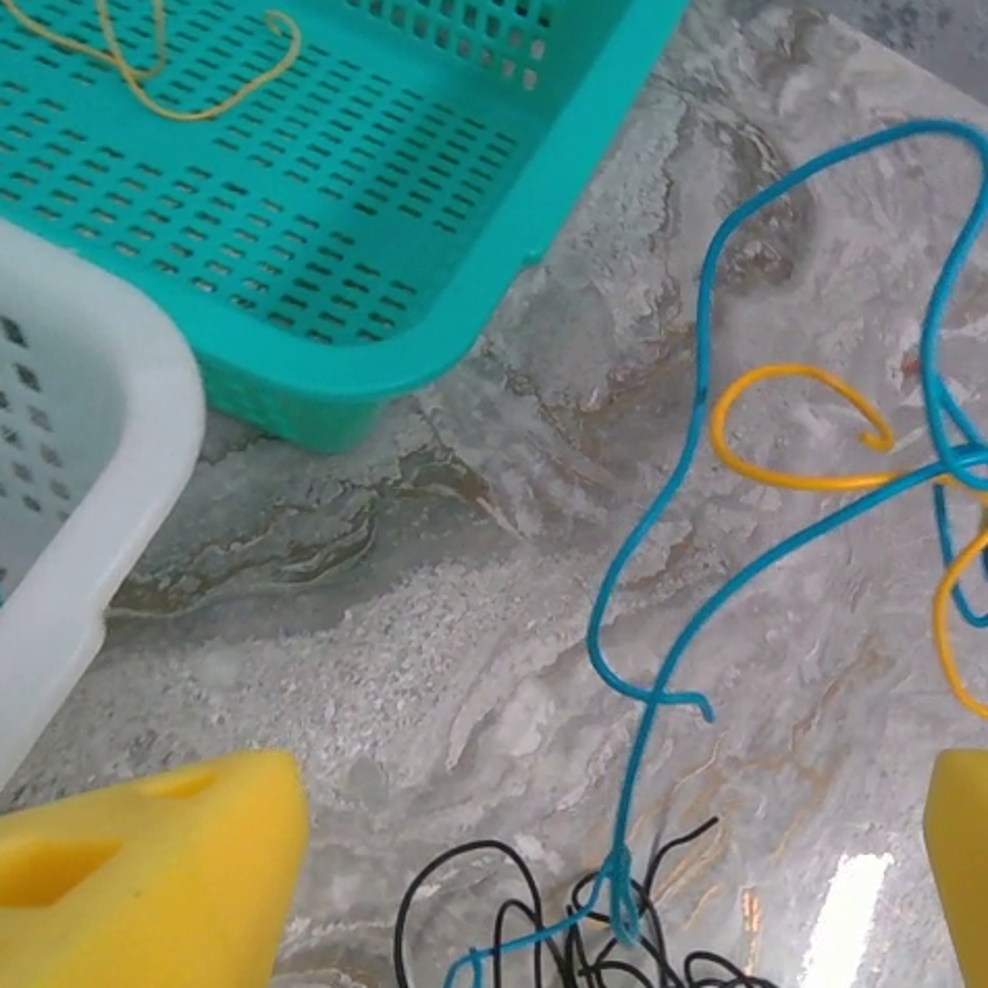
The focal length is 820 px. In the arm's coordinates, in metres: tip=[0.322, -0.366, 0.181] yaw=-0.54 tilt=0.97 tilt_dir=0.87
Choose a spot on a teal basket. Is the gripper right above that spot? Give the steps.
Teal basket: pixel (331, 234)
Going straight down, the gripper lands at: (483, 884)
Offset right in the image: about -0.077 m
Offset up in the image: about 0.226 m
Image right, in the arm's axes = (cos(yaw), sin(yaw)) = (cos(-0.54), sin(-0.54)) = (0.858, -0.514)
Image up, in the arm's axes = (-sin(yaw), cos(yaw)) = (0.514, 0.858)
Move = offset right * image right + offset up * image up = -0.077 * (0.858, -0.514) + 0.226 * (0.514, 0.858) = (0.050, 0.233) m
Goal = tip + move = (0.322, -0.366) + (0.050, 0.233) = (0.372, -0.133) m
Length of the move = sqrt(0.050^2 + 0.233^2) = 0.238 m
Lined up (within 0.02 m)? 0.238 >= 0.02, so no
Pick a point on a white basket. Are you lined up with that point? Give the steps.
White basket: pixel (63, 383)
Going straight down, the gripper lands at: (483, 884)
Offset right in the image: about -0.106 m
Offset up in the image: about 0.091 m
Image right, in the arm's axes = (cos(yaw), sin(yaw)) = (cos(-0.54), sin(-0.54)) = (0.858, -0.514)
Image up, in the arm's axes = (-sin(yaw), cos(yaw)) = (0.514, 0.858)
Move = offset right * image right + offset up * image up = -0.106 * (0.858, -0.514) + 0.091 * (0.514, 0.858) = (-0.044, 0.133) m
Goal = tip + move = (0.322, -0.366) + (-0.044, 0.133) = (0.278, -0.233) m
Length of the move = sqrt((-0.044)^2 + 0.133^2) = 0.140 m
Lined up (within 0.02 m)? 0.140 >= 0.02, so no
